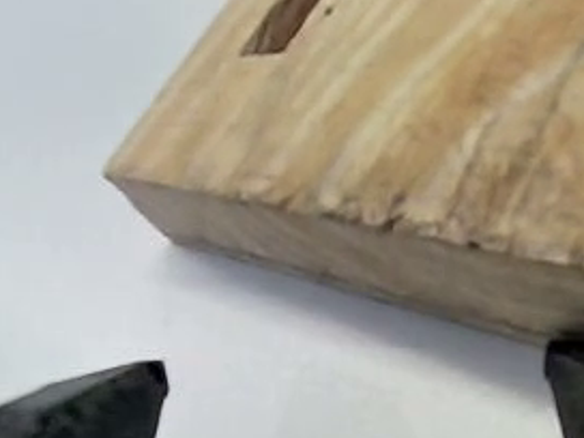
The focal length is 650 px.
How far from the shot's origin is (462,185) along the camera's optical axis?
0.09 meters

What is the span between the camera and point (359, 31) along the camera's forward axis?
0.450 feet

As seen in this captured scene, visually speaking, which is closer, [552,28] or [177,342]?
[552,28]

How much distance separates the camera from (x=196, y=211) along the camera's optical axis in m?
0.15

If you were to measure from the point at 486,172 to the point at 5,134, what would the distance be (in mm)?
263

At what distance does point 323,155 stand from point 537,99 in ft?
0.12

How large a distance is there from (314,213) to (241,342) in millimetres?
49

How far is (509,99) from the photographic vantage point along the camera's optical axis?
9.6cm

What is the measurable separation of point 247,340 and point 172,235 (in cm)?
4.7

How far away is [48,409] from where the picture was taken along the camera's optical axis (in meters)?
0.07

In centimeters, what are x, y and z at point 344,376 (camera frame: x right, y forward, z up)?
(1.0, 12.4, -3.1)

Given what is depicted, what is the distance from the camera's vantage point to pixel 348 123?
0.12 metres

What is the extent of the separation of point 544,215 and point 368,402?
54 mm

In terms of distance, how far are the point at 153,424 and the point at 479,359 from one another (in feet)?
0.19

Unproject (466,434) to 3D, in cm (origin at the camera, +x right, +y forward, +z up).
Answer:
(3.0, 10.4, -3.6)

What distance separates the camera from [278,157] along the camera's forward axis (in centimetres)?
12.4

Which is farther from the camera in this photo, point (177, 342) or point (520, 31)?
point (177, 342)

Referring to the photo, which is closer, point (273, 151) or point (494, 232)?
point (494, 232)

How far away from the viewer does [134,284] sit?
0.18m

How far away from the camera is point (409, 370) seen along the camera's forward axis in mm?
117

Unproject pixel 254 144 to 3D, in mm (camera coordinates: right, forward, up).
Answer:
(-7, 132, 14)
